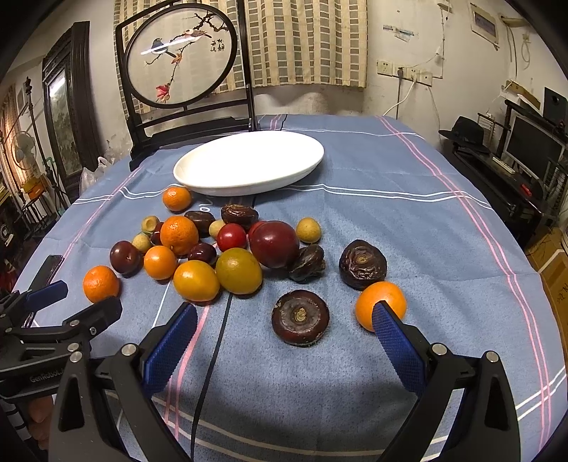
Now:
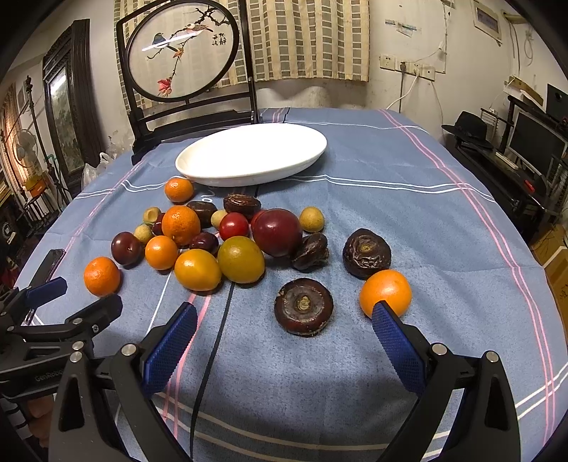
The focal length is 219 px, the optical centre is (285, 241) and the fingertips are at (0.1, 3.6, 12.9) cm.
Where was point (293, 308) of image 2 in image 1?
[290, 319]
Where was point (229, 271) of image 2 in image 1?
[227, 282]
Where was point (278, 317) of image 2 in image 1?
[275, 327]
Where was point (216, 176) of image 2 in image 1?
[213, 185]
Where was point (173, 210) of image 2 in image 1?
[171, 220]
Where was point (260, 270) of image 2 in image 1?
[257, 282]
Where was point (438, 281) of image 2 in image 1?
[434, 291]
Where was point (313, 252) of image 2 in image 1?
[310, 264]
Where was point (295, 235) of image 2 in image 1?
[292, 247]
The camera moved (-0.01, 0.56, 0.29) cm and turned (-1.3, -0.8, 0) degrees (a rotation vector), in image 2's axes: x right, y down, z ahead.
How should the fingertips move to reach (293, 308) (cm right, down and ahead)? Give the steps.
Same point in image 1: (290, 319)
Lens distortion: small
Without the rotation = (290, 319) rotated by (1.3, 0.8, 0) degrees = (293, 313)
Shift in y = 313 − 308 = 5 px, too small to triangulate
Depth by eye ≈ 14.6 cm
Right of the camera = (x − centre x) × depth / focal length = (293 − 285) × 14.6 / 219 = 0.5 cm
Down from the camera = (y − centre y) × depth / focal length = (308 − 241) × 14.6 / 219 = 4.5 cm
From the fingertips = (right, down, depth) − fingertips = (0.5, 4.5, 14.6) − (0.1, 3.6, 12.9) = (0.4, 0.9, 1.7) cm
Between the fingers? maybe
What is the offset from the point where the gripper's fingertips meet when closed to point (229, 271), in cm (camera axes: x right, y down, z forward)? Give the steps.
Same point in image 1: (227, 282)
Lens distortion: small
Without the rotation = (227, 282) rotated by (1.3, 0.8, 0) degrees = (230, 277)
Shift in y = 277 − 271 = 6 px, too small to triangulate
Depth by eye ≈ 17.0 cm
Right of the camera = (x − centre x) × depth / focal length = (229 − 285) × 17.0 / 219 = -4.3 cm
Down from the camera = (y − centre y) × depth / focal length = (271 − 241) × 17.0 / 219 = 2.3 cm
From the fingertips = (right, down, depth) − fingertips = (-4.3, 2.3, 17.0) − (0.1, 3.6, 12.9) = (-4.4, -1.3, 4.1) cm
Between the fingers? no
